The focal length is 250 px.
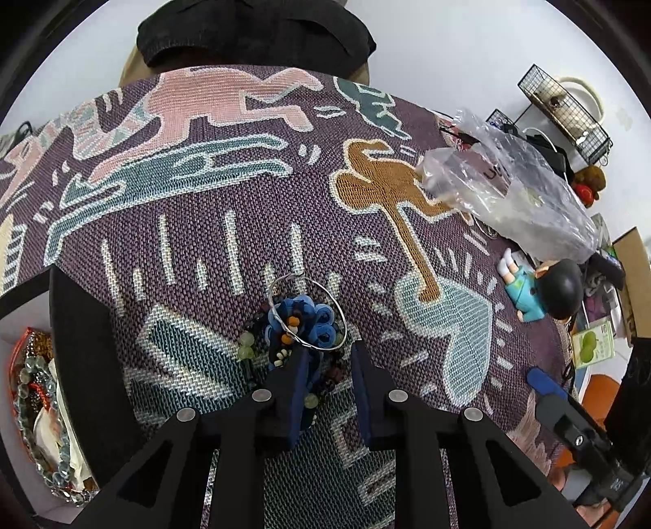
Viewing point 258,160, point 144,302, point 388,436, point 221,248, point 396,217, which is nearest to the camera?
point 388,436

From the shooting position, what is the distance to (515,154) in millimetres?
246

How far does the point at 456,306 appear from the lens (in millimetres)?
188

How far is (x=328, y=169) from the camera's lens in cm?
20.4

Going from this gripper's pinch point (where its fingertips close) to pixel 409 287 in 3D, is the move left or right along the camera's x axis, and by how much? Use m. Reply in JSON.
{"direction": "right", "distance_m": 0.061}

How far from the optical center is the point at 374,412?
0.240ft

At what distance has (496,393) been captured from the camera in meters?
0.17

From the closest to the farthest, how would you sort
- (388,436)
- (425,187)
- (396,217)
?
(388,436) < (396,217) < (425,187)

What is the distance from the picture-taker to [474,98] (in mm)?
552

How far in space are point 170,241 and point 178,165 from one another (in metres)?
0.07

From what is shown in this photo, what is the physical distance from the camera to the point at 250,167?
18.0cm

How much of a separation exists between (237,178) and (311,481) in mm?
207

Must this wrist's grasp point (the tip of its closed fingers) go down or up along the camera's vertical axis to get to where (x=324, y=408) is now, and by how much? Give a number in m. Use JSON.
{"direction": "down", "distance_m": 0.035}

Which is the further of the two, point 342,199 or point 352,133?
point 352,133

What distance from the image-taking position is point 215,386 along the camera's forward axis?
0.11m

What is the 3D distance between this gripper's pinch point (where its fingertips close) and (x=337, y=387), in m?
0.03

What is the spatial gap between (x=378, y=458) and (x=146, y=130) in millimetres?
337

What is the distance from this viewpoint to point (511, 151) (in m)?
0.25

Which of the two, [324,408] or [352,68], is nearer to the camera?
[324,408]

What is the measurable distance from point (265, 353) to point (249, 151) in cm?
16.5

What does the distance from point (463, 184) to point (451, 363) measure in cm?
16.6

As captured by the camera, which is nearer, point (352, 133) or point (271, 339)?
point (271, 339)

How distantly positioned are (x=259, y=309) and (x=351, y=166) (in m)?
0.16

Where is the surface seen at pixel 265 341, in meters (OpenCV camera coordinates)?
(-0.034, 0.032, 0.133)

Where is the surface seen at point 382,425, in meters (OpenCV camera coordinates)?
(0.017, 0.045, 0.069)

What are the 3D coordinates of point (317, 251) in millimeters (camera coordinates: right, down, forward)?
(-7, -21, 167)

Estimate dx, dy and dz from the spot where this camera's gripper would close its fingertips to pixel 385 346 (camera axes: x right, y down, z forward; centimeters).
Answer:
(3.7, 0.6, 2.4)
